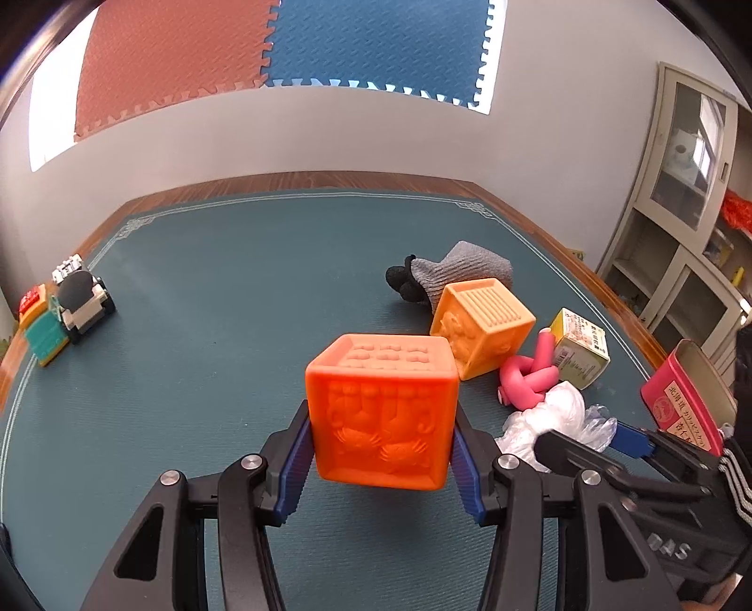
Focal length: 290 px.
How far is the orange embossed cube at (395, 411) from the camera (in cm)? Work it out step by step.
True size ≈ 5.2 cm
Edge pixels: (309, 407), (454, 414)
Apparent size = √((454 - 309)² + (414 - 407)²) = 145 px
Depth = focal length × true size / apparent size = 290 × 5.2 / 145 = 10.4 cm
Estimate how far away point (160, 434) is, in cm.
14.2
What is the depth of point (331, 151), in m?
0.600
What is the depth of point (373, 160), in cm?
64.5
